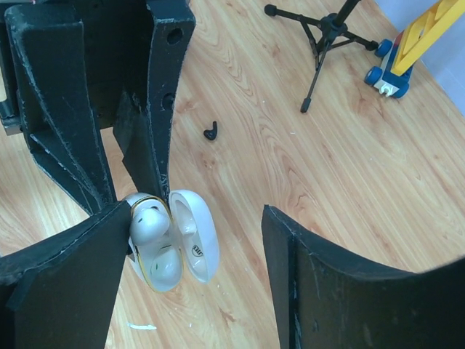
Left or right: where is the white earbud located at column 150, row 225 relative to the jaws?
left
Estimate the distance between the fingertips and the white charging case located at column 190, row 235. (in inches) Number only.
0.8
